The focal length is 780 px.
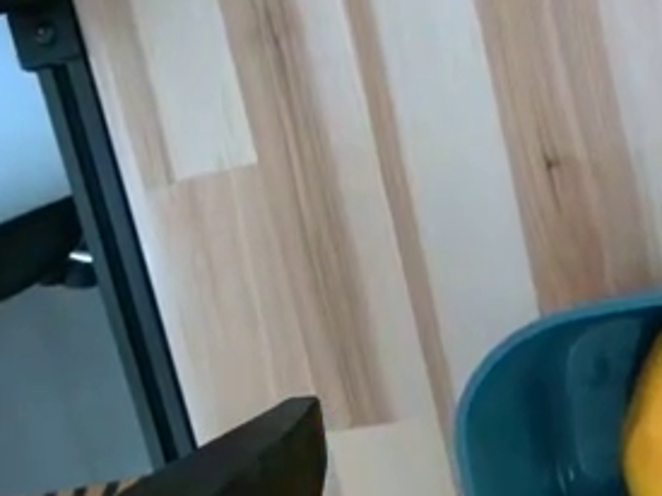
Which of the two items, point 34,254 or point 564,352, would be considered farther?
point 34,254

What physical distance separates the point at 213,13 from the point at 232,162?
0.051 metres

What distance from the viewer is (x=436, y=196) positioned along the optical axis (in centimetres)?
26.5

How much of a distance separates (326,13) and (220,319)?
11.5 cm

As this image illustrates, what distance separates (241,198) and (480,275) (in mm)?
90

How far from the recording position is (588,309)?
17.2 cm

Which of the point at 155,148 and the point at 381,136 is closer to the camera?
the point at 381,136

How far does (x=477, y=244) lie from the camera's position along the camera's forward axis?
0.262m

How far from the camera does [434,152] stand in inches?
10.40

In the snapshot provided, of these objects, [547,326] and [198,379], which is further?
[198,379]

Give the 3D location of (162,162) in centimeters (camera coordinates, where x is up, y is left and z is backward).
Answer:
(3.0, 5.8, -30.3)

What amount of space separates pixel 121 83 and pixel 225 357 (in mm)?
105

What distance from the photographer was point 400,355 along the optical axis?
277mm

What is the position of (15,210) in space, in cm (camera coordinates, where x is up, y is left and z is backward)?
(2.4, 21.5, -60.9)

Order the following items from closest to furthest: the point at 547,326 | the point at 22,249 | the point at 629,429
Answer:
1. the point at 547,326
2. the point at 629,429
3. the point at 22,249

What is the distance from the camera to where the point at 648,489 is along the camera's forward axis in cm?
20.4

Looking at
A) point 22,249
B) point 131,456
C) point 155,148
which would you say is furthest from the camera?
point 131,456

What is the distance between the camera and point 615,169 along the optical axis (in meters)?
0.242

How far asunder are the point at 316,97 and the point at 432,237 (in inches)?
2.42

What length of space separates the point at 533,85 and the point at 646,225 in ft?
0.191

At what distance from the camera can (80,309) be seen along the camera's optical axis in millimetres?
1348

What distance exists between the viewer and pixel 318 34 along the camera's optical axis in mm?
274

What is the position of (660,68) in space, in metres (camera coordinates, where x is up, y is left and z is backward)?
(0.057, -0.102, -0.233)
